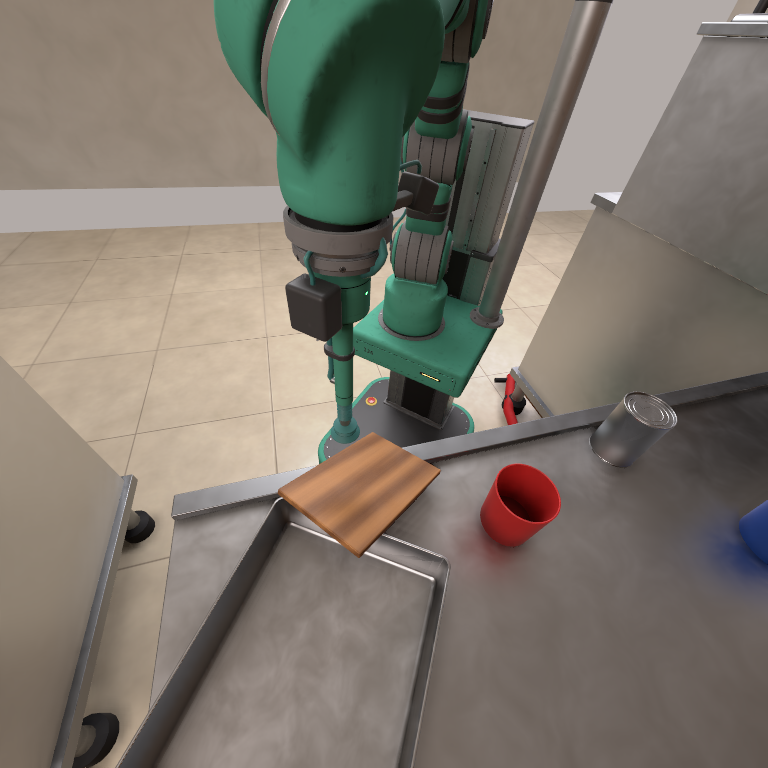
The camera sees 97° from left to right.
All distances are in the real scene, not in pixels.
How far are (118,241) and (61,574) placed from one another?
297.7 centimetres

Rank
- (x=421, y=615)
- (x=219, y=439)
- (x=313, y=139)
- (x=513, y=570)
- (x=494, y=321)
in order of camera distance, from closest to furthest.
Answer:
(x=313, y=139), (x=421, y=615), (x=513, y=570), (x=494, y=321), (x=219, y=439)

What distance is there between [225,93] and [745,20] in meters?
4.153

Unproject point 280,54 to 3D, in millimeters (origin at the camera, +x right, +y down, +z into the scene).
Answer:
(-41, -130, 134)

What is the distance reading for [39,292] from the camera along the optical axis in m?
2.249

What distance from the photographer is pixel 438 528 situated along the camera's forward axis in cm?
43.7

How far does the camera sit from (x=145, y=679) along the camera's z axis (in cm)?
97.8

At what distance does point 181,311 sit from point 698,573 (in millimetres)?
2571

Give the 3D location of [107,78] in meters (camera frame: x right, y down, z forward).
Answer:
(-2.516, -2.780, 3.079)

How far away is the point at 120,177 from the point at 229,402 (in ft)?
11.763

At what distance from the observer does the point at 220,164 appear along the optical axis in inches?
147.52

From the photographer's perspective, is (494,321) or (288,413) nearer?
(494,321)

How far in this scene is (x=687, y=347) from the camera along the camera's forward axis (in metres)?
0.909

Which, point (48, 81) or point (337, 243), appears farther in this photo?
point (48, 81)

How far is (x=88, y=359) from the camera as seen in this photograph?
1.851 meters

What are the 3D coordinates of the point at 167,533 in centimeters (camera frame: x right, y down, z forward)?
(-80.4, 55.5, 125.7)

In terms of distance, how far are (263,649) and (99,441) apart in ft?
5.366

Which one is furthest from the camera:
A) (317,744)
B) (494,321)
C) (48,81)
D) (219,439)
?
(48,81)

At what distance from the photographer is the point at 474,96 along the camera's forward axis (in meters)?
3.949

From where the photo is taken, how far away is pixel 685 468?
52.6cm

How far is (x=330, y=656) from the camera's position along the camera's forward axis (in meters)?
0.337

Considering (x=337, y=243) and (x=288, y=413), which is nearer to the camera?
(x=337, y=243)

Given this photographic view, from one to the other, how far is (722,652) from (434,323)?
0.668 meters
